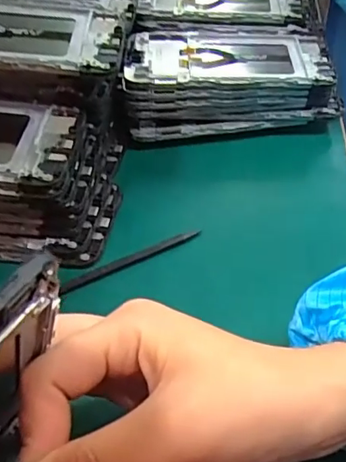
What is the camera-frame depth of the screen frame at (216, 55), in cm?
40.3
